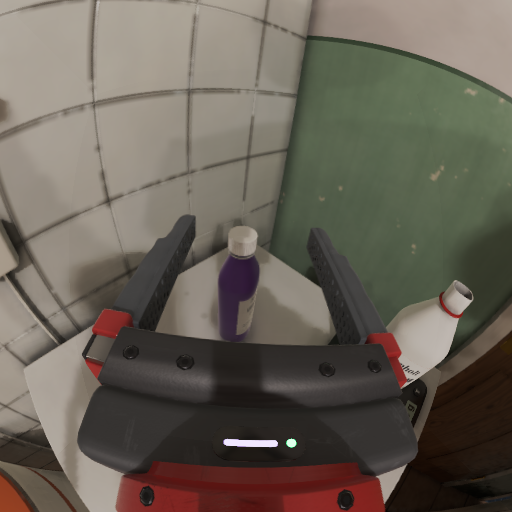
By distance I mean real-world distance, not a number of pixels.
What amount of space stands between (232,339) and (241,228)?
19.3 centimetres

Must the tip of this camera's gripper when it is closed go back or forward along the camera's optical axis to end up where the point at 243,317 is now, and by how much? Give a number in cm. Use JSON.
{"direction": "forward", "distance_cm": 16.5}

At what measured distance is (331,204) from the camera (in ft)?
1.848

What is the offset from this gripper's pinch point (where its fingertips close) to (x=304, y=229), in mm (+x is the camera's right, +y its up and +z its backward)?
(139, 57, -492)

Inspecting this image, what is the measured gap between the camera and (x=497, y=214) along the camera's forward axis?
28.5cm

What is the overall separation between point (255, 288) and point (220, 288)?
0.151 feet

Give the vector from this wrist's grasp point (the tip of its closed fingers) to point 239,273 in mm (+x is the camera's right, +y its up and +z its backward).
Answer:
(-18, -39, -121)

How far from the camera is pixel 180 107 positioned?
307mm

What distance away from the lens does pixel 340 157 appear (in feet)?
1.603

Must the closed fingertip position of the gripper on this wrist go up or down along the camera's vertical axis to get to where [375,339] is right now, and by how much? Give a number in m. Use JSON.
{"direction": "down", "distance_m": 0.048}

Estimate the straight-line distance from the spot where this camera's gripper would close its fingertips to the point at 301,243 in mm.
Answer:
540

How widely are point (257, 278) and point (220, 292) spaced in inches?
2.05

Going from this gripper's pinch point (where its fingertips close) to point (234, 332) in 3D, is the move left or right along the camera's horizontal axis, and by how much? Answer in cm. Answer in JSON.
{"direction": "left", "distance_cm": 3.1}

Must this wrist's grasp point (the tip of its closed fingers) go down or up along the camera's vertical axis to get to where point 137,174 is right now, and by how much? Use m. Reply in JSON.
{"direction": "up", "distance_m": 0.108}

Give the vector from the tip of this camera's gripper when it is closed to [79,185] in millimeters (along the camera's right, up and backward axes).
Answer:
(-240, 80, -88)

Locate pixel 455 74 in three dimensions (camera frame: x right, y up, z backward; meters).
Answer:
(0.359, 0.327, -0.228)

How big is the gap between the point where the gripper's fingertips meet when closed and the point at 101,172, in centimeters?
25.9

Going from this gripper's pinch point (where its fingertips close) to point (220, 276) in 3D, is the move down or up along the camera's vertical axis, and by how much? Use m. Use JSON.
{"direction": "down", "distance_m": 0.044}

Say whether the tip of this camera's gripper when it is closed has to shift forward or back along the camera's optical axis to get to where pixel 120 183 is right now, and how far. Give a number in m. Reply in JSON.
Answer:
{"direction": "forward", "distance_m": 0.139}

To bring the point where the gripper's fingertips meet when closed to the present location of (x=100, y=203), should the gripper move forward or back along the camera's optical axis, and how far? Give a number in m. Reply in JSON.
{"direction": "forward", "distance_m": 0.128}
